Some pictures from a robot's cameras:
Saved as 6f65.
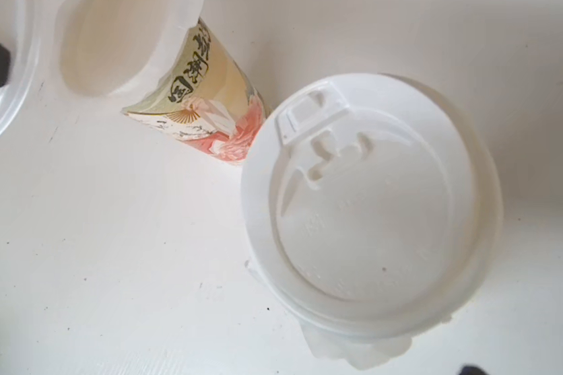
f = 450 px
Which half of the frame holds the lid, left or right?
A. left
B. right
B. right
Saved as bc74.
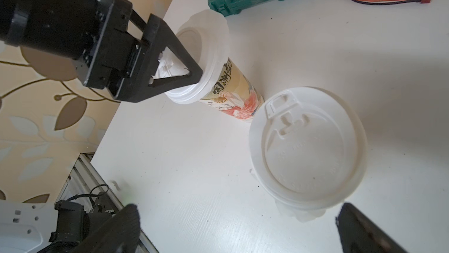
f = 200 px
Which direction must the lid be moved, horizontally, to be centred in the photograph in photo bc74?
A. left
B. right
A. left
